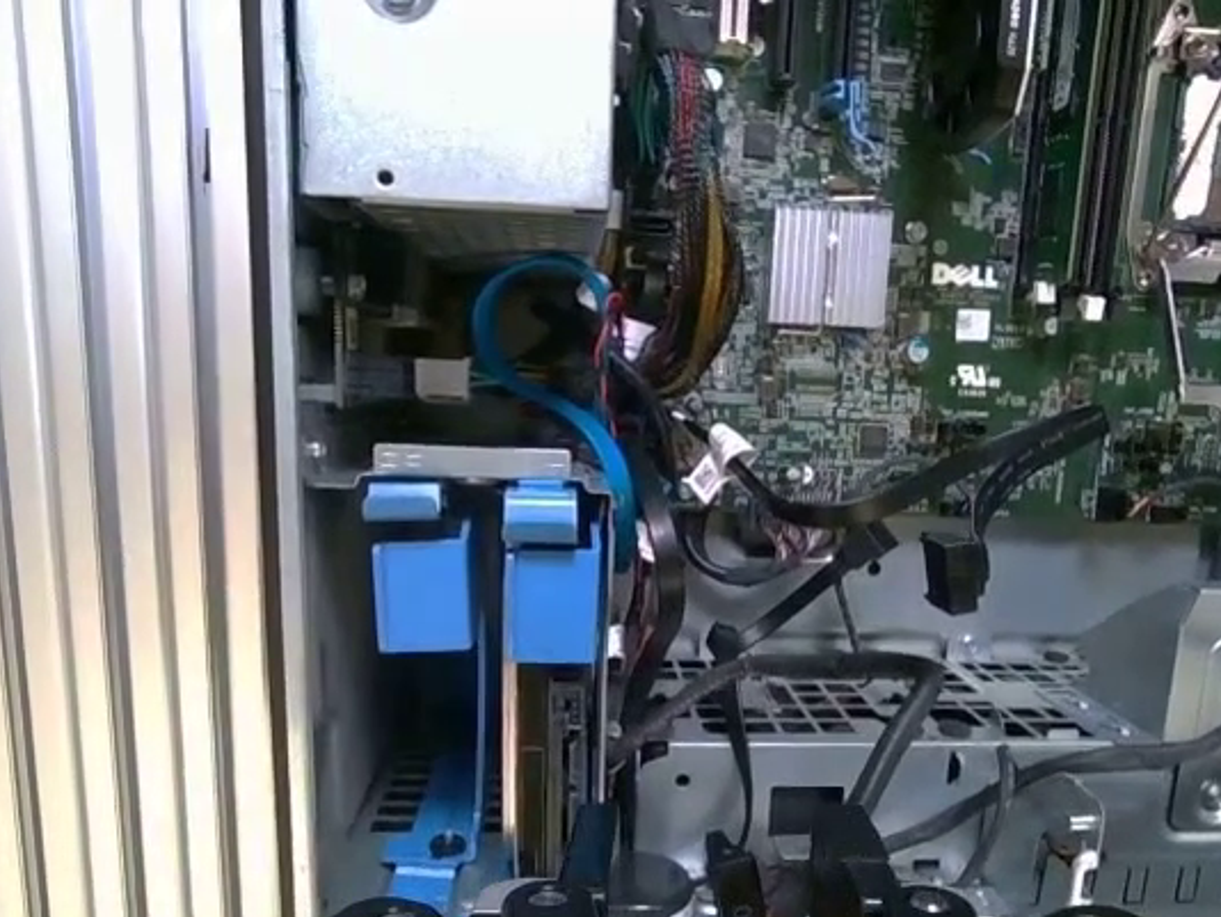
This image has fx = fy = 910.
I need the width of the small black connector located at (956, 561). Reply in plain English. 0.011 m
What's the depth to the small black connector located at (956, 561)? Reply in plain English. Its depth is about 0.167 m.
